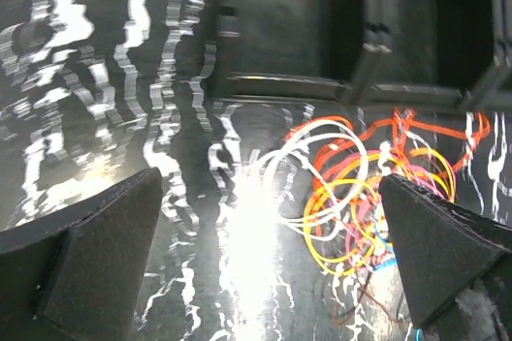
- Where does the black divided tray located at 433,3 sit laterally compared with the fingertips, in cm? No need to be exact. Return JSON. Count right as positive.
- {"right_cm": 16}
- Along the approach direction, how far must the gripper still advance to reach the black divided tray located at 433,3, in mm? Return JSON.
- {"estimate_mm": 279}
